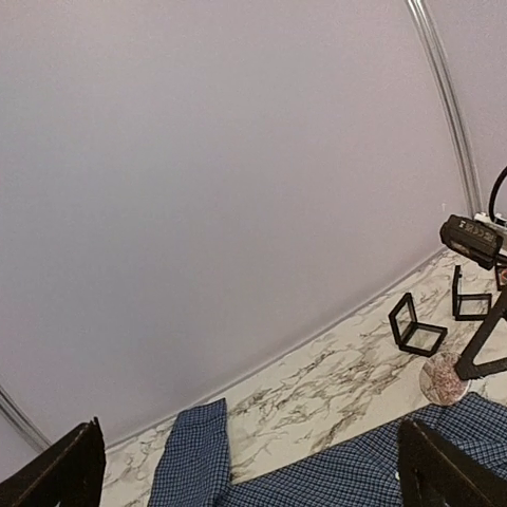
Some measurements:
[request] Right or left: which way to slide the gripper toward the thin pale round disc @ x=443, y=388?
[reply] Easy: right.
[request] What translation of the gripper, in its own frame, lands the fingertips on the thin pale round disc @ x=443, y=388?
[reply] The gripper should go 16.0 cm to the right, 11.3 cm down and 12.2 cm forward.
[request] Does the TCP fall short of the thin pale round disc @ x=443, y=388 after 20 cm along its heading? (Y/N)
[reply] N
